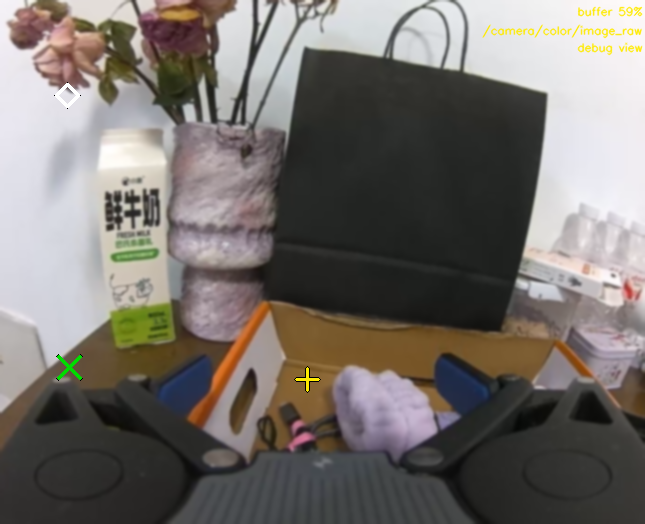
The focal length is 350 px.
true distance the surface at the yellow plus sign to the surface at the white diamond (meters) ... 0.587
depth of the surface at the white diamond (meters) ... 0.423
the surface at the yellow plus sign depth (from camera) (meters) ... 0.336
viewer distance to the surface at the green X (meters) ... 0.282
